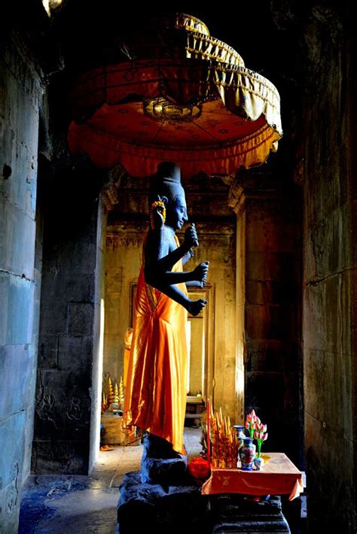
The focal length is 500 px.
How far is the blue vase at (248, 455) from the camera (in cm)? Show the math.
Edge pixels: (247, 437), (247, 470)
True size ≈ 33.7 cm
Size in pixels = 470 - 437 = 33 px
Distance from the camera = focal length · true size / size in pixels = 500 · 33.7 / 33 = 510.6 cm
